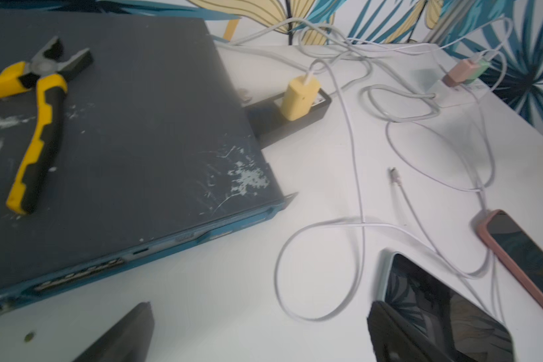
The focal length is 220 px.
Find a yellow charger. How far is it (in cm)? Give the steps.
Pixel: (300, 97)
Opposite edges: (285, 90), (314, 102)
Apparent span = √((314 - 285)² + (102 - 90)²) = 31 px
Actual span ≈ 4.3 cm
Distance from the camera = focal length × actual span / apparent span = 220 × 4.3 / 31 = 30.5 cm
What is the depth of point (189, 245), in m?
0.220
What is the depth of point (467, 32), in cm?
63.9
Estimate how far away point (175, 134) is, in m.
0.227
